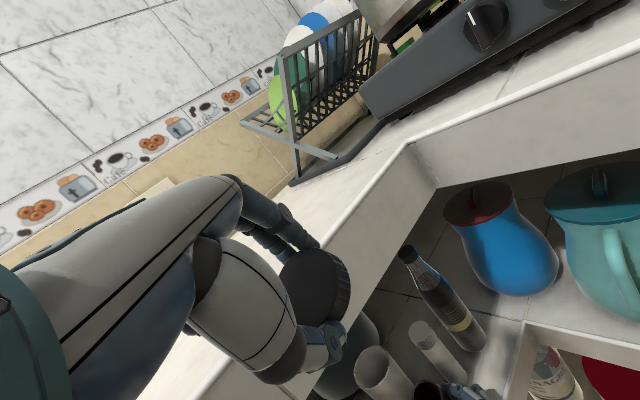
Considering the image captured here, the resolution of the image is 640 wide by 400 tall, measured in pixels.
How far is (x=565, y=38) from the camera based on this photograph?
25.8cm

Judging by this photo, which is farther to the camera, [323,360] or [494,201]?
[494,201]

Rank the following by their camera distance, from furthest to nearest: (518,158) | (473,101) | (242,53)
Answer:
1. (242,53)
2. (473,101)
3. (518,158)

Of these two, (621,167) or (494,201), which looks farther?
(494,201)

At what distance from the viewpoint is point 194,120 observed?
26.53 inches

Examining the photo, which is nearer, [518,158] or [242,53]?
[518,158]

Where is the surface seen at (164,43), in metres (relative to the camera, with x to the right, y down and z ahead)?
(-0.409, -0.411, 0.663)

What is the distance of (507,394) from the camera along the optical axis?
371 mm

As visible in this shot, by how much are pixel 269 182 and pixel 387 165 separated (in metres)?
0.505

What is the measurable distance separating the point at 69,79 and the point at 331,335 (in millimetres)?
777

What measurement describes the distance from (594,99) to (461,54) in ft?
0.524

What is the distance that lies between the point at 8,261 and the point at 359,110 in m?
1.016

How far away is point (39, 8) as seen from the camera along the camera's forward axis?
545mm

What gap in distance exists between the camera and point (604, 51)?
188 mm

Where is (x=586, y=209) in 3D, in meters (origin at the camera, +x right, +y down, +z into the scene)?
(0.328, 0.012, 0.311)

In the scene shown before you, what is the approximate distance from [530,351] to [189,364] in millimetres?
521

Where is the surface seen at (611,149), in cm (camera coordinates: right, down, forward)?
(24.7, -4.3, 21.4)

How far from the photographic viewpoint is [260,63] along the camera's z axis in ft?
2.623

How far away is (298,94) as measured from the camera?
48.1cm

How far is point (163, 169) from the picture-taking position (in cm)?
62.1

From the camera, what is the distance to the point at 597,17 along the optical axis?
9.75 inches

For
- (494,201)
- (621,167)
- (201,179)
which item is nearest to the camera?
(201,179)
